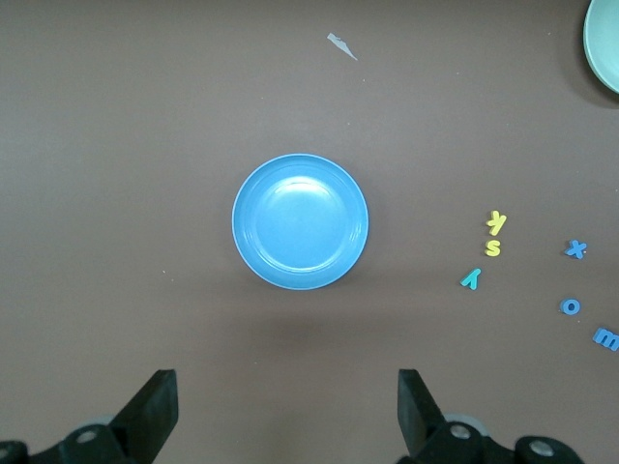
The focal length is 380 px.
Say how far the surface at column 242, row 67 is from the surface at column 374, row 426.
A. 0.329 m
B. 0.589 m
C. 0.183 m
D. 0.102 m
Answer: B
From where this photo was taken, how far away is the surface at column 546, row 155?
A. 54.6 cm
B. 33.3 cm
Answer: A
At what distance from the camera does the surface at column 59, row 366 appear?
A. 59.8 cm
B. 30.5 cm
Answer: A
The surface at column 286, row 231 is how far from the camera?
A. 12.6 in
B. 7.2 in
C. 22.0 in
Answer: C
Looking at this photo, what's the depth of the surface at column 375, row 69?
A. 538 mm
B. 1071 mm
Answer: A
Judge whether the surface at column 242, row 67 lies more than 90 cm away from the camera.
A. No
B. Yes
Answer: A
